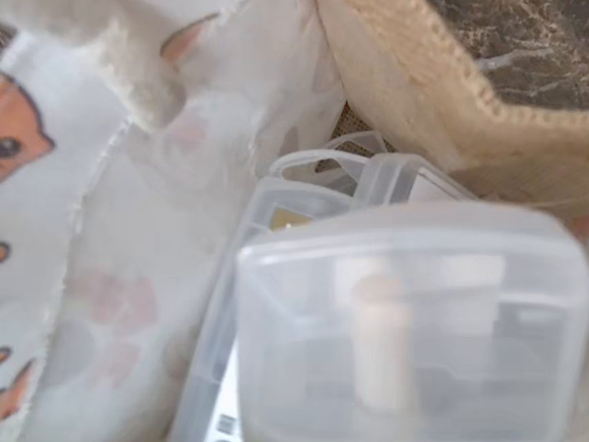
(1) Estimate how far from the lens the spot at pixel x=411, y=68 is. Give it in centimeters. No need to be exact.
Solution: 9
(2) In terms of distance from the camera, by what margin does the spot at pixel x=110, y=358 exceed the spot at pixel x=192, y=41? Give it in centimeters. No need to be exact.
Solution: 3
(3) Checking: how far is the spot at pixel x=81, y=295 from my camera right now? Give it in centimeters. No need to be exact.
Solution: 11
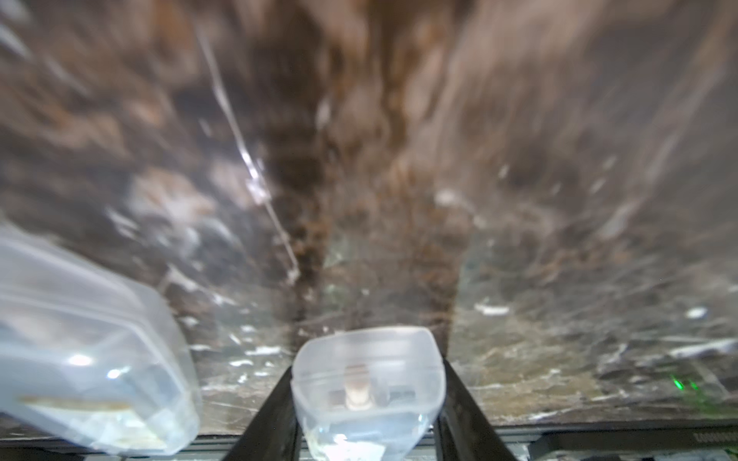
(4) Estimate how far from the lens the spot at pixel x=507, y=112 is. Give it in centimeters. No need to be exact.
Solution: 4
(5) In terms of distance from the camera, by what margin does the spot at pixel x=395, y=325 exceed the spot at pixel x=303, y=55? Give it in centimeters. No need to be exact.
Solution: 5
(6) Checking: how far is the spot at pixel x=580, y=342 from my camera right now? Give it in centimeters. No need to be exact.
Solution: 8
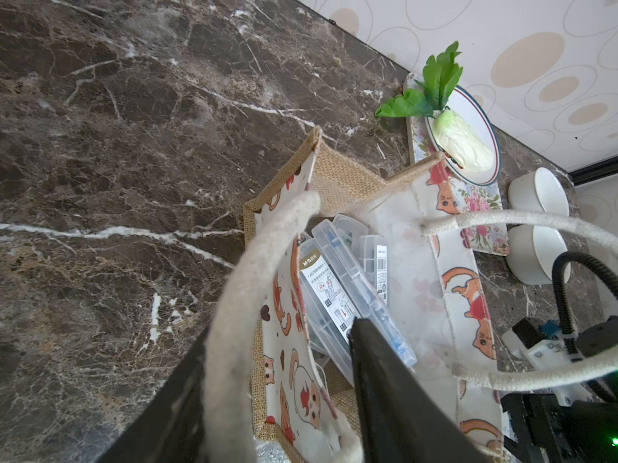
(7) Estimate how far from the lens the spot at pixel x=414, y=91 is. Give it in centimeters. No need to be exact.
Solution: 41
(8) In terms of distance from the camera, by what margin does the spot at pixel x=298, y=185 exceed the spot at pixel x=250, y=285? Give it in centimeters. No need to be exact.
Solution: 12
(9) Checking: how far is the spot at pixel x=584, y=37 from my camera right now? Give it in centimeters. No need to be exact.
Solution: 47
